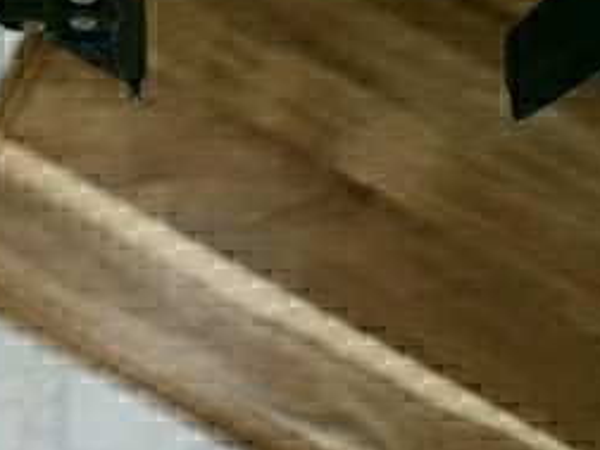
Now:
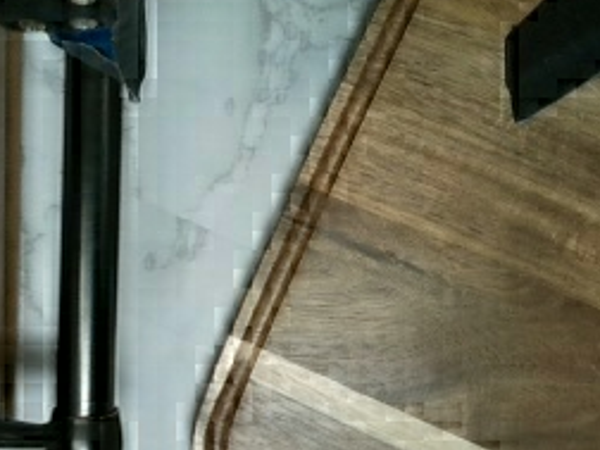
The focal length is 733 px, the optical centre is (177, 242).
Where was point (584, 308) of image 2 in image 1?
[261, 127]
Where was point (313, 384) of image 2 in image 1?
[46, 172]
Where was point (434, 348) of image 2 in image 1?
[144, 150]
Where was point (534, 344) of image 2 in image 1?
[222, 152]
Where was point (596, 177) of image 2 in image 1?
[277, 25]
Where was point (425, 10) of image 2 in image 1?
out of view
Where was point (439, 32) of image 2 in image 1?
out of view
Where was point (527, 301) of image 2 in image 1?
[219, 117]
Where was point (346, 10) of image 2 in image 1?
out of view
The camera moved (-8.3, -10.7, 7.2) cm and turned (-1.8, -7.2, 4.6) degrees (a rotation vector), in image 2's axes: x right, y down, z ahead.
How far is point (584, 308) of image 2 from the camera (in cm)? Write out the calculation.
Match in image 1: (261, 127)
Lens distortion: small
Corrected for the turn = (261, 127) rotated by (1.8, 7.2, -4.6) degrees = (346, 90)
Parallax in x = 346 - 584 = -238 px
Pixels from centre = 346 - 177 = 169 px
Depth = (focal length · move right - pixels from centre · move ahead) / parallax = (733 · (-8.3) - 169 · 7.2) / (-238) = (-6083.9 - 1216.8) / (-238) = -7300.7 / (-238) = 30.7 cm
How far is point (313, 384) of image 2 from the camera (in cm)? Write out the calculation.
Match in image 1: (46, 172)
Lens distortion: small
Corrected for the turn = (46, 172) rotated by (1.8, 7.2, -4.6) degrees = (133, 157)
Parallax in y = 157 - 384 = -227 px
Pixels from centre = 157 - 242 = -85 px
Depth = (focal length · move down - pixels from centre · move ahead) / parallax = (733 · (-10.7) - (-85) · 7.2) / (-227) = (-7843.1 - (-612)) / (-227) = -7231.1 / (-227) = 31.9 cm
